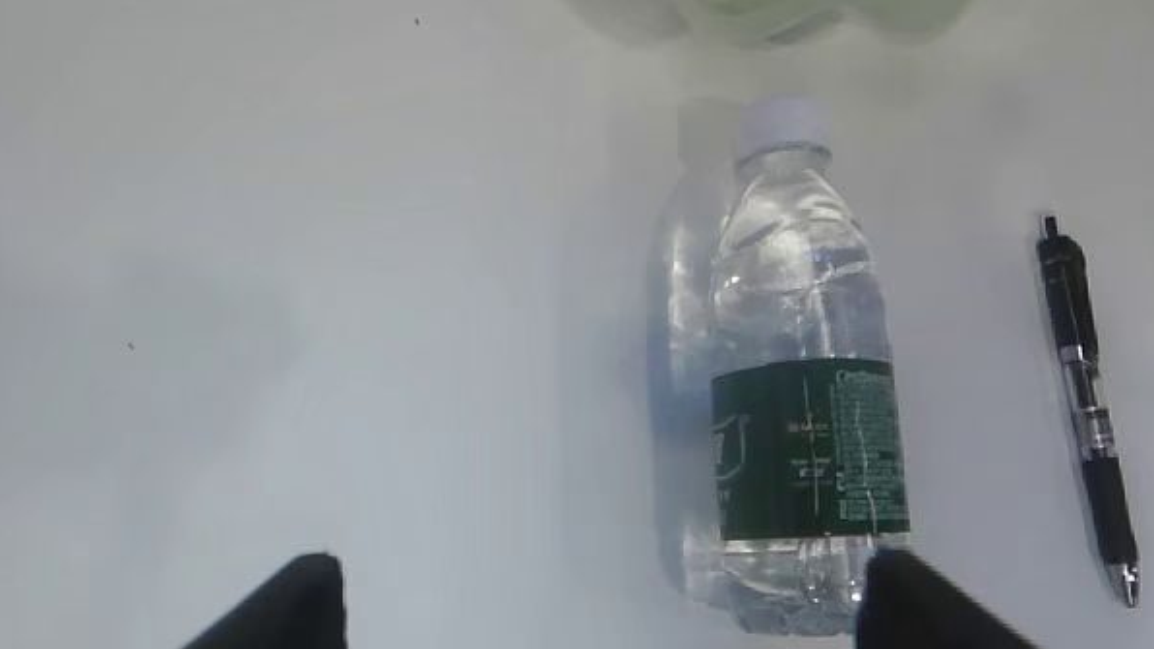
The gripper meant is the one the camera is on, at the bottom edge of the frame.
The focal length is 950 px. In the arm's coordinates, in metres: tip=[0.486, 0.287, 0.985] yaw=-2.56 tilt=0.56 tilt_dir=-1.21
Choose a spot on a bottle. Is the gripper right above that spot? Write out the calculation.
Bottle: pixel (785, 334)
Where the gripper would land: (508, 570)
Error right in the picture ≈ 0.081 m
Error up in the picture ≈ 0.075 m
Picture right, in the arm's axes = (cos(yaw), sin(yaw)) = (cos(-2.56), sin(-2.56)) = (-0.836, -0.549)
Picture up, in the arm's axes = (-sin(yaw), cos(yaw)) = (0.549, -0.836)
Move = error right × picture right + error up × picture up = 0.081 × (-0.836, -0.549) + 0.075 × (0.549, -0.836) = (-0.027, -0.107) m
Goal = tip + move = (0.486, 0.287) + (-0.027, -0.107) = (0.459, 0.180) m
Distance to move = √((-0.027)² + (-0.107)²) = 0.110 m
Lined up (within 0.02 m)? 0.110 ≥ 0.02, so no
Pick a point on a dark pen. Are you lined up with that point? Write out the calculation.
Dark pen: pixel (1060, 254)
Where the gripper would land: (508, 570)
Error right in the picture ≈ 0.206 m
Error up in the picture ≈ 0.120 m
Picture right, in the arm's axes = (cos(yaw), sin(yaw)) = (cos(-2.56), sin(-2.56)) = (-0.836, -0.549)
Picture up, in the arm's axes = (-sin(yaw), cos(yaw)) = (0.549, -0.836)
Move = error right × picture right + error up × picture up = 0.206 × (-0.836, -0.549) + 0.120 × (0.549, -0.836) = (-0.106, -0.213) m
Goal = tip + move = (0.486, 0.287) + (-0.106, -0.213) = (0.380, 0.074) m
Distance to move = √((-0.106)² + (-0.213)²) = 0.238 m
Lined up (within 0.02 m)? 0.238 ≥ 0.02, so no
